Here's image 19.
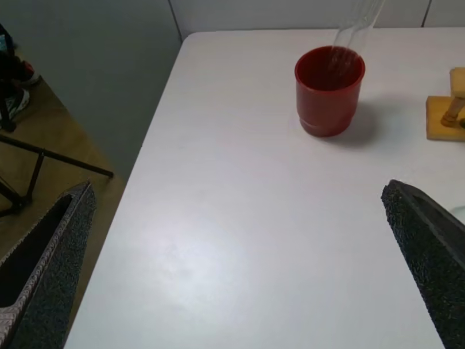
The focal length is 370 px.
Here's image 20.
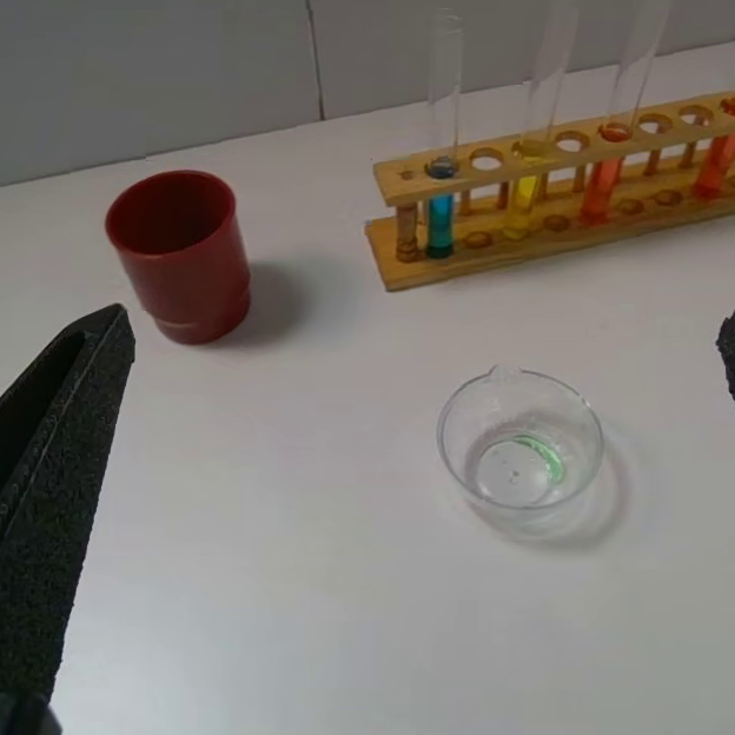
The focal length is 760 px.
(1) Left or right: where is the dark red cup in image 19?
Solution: right
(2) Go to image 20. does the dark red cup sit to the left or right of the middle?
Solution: left
